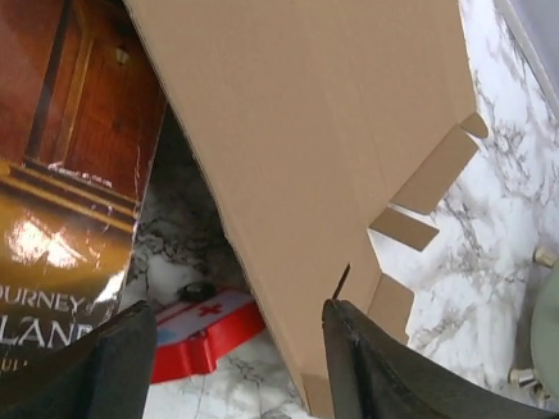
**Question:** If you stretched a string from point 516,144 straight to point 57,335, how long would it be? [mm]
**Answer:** It's about 526 millimetres.

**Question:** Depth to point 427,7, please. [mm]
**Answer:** Approximately 395 millimetres.

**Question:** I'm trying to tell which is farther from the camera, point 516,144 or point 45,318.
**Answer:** Point 516,144 is further.

